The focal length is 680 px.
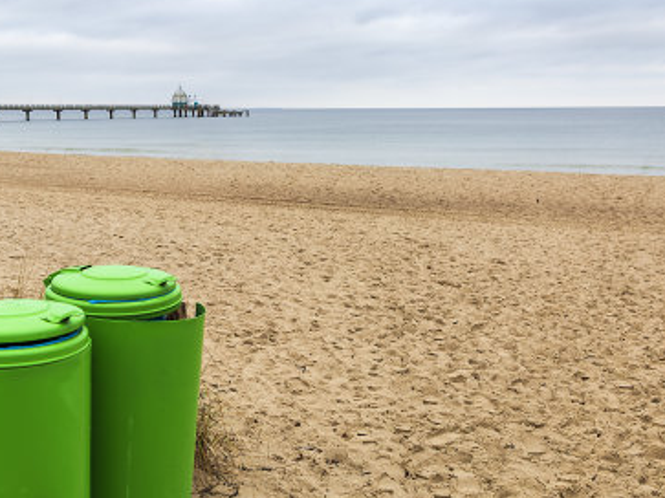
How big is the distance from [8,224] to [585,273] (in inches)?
306

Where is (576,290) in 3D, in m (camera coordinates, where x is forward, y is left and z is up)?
(7.72, -2.58, -0.44)

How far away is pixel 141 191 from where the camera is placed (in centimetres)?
1520

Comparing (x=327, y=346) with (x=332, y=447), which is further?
(x=327, y=346)

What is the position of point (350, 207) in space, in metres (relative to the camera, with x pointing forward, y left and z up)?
(13.75, -0.34, 0.83)

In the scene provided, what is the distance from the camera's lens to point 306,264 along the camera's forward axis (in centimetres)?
833

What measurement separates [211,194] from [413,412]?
11333 millimetres

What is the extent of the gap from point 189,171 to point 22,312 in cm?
1970

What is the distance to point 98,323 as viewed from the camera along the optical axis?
84.0 inches

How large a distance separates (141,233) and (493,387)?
6.07 m

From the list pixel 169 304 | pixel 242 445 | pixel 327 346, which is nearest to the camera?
pixel 169 304

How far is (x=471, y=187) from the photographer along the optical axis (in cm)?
1814

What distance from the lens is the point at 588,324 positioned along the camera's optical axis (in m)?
6.51

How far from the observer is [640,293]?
7.66 m

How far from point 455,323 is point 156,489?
432 centimetres

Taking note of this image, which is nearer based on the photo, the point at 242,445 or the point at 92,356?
the point at 92,356

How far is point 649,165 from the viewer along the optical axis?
2941 centimetres

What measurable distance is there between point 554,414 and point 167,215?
26.9ft

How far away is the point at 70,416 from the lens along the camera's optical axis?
5.91ft

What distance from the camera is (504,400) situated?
4.76 metres

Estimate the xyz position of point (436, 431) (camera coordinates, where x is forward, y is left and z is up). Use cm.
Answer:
(425, -62, -111)

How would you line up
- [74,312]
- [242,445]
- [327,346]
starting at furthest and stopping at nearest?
1. [327,346]
2. [242,445]
3. [74,312]

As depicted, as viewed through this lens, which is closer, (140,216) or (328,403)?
(328,403)
